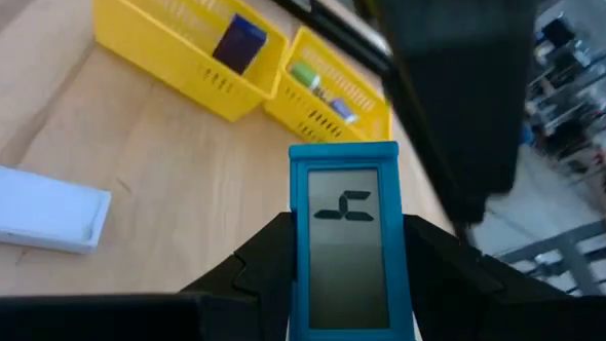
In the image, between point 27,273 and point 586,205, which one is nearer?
point 27,273

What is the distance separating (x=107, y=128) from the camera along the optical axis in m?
0.24

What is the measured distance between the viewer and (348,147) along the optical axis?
101 millimetres

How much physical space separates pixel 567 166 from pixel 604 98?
1.14 metres

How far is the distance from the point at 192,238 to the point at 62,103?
12.6 centimetres

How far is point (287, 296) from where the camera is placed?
3.29 inches

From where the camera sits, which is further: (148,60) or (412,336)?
(148,60)

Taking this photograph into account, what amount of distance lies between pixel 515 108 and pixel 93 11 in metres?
0.28

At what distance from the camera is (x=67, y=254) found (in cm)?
18.7

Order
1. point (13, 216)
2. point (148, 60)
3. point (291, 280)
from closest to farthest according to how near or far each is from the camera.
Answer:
point (291, 280) < point (13, 216) < point (148, 60)

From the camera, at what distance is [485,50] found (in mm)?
69

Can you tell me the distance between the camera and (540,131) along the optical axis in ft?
15.77

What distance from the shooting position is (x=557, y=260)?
95.87 inches

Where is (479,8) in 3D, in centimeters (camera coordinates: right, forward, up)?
(3.8, 7.0, 3.5)

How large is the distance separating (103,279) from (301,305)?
0.505 ft

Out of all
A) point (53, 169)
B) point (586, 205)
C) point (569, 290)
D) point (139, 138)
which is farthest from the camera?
point (586, 205)

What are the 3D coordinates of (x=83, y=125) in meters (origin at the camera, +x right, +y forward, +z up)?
(-0.149, 0.228, 0.030)

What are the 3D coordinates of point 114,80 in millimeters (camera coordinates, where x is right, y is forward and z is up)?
(-146, 260, 70)

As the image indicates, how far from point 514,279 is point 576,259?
8.838 feet

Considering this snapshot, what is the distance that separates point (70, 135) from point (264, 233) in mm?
198

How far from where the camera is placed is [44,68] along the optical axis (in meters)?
0.23

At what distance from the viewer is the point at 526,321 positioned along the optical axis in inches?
1.87

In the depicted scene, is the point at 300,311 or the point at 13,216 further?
the point at 13,216
